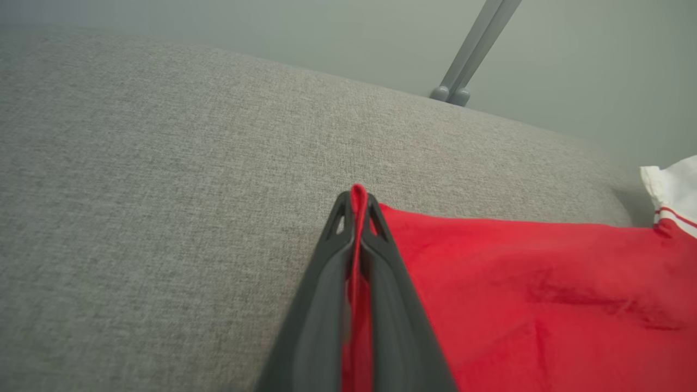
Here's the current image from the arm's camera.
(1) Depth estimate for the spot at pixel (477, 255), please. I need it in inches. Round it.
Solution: 5 in
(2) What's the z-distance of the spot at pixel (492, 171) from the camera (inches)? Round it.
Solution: 8 in
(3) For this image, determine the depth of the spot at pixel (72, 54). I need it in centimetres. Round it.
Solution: 16 cm
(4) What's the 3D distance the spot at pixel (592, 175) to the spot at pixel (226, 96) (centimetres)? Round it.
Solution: 31 cm
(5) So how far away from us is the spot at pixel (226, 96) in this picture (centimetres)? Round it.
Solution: 17 cm
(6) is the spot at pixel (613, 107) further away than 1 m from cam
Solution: no
